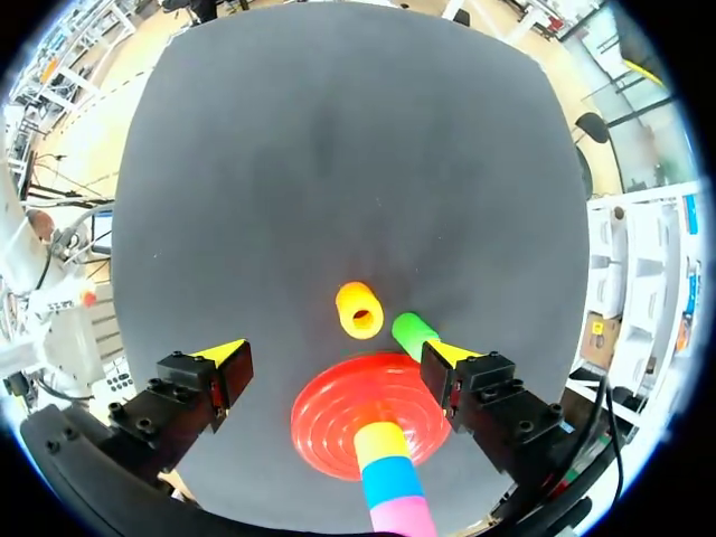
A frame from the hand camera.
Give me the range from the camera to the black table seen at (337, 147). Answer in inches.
Looks like 8 inches.
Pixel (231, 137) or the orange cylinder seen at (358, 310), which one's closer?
the orange cylinder seen at (358, 310)
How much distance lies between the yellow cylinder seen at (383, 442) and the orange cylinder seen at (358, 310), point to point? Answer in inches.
The distance is about 5 inches.
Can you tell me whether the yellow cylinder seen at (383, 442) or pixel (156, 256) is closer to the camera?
The yellow cylinder seen at (383, 442) is closest.
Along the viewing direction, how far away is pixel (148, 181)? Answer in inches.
I'd say 7 inches.
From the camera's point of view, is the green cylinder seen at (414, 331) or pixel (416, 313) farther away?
Farther: pixel (416, 313)
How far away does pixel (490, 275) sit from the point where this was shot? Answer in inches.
Looks like 8 inches.
